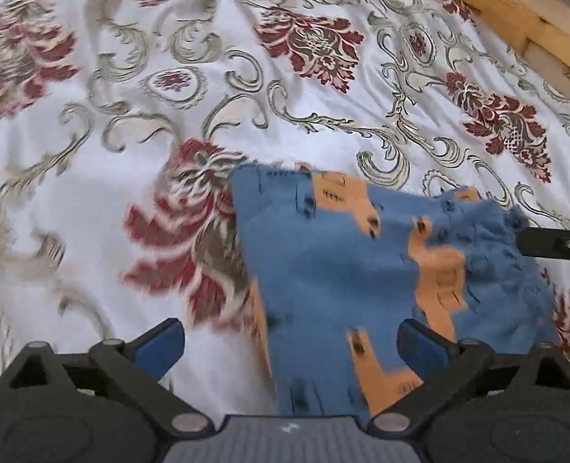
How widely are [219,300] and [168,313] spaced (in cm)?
3.2

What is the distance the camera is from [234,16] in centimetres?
38.1

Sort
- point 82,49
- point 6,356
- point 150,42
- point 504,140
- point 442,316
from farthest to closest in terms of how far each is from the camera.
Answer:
point 504,140
point 150,42
point 82,49
point 442,316
point 6,356

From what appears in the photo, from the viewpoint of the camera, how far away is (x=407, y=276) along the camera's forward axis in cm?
18.8

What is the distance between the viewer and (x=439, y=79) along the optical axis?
436 mm

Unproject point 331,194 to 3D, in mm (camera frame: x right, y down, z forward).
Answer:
(29, -23, 214)

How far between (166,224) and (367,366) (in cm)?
15.5

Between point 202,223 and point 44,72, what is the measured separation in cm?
23.9

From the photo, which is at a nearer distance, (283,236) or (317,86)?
(283,236)

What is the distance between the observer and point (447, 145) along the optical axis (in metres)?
0.350

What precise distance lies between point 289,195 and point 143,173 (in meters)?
0.120

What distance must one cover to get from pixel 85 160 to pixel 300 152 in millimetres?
184

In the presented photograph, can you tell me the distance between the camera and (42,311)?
15.8 cm

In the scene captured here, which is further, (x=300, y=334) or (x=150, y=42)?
(x=150, y=42)

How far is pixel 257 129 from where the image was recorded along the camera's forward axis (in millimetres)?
319

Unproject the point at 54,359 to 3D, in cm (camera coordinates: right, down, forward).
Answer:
(-6.7, 3.7, 7.9)

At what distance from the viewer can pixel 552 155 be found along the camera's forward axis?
35.2 cm

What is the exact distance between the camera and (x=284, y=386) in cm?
14.7

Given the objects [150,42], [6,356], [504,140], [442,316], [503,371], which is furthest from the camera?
[504,140]

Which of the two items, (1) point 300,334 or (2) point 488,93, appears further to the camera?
(2) point 488,93

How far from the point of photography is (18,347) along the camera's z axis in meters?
0.139

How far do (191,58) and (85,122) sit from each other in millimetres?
157

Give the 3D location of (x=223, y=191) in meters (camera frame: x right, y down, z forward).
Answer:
(-0.046, -0.030, 0.259)
